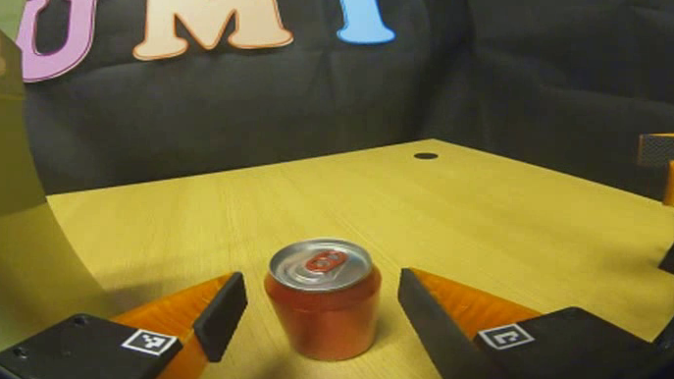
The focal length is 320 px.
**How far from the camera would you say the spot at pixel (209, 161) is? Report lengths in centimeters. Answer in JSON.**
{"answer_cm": 71.8}

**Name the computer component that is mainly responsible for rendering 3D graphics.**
The graphics card (GPU)

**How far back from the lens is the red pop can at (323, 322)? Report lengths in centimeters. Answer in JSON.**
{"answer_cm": 16.4}

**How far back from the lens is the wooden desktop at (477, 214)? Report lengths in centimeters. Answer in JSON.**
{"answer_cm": 42.9}

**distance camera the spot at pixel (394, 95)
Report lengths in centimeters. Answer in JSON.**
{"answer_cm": 83.2}

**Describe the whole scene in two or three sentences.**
A small red drink can with a silver top stands on a light wooden table, between the open black and orange jaws of a gripper. Behind the table hangs dark, creased material with colourful letter shapes along the top. Part of a yellowish-green curved object is visible at the left edge.

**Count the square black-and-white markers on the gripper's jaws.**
Two markers

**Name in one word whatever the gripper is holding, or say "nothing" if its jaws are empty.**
Nothing

